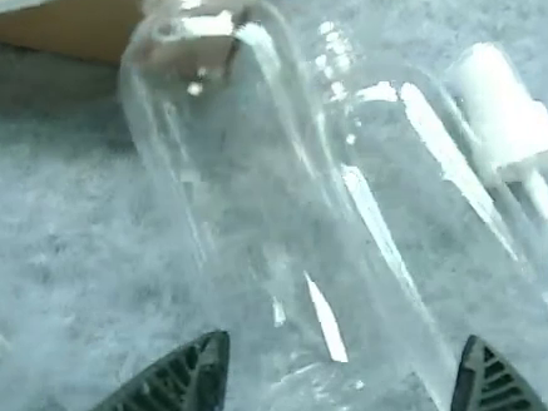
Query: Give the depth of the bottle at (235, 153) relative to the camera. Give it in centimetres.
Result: Roughly 16.7 centimetres.
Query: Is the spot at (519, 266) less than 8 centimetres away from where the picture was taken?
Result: no
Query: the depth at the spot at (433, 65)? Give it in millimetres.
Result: 190 millimetres.
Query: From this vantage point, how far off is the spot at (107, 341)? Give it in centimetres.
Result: Depth: 14.7 centimetres.
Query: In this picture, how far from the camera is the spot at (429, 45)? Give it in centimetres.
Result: Depth: 19.3 centimetres.
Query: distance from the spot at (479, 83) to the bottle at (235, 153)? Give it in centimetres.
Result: Looks like 7.7 centimetres.
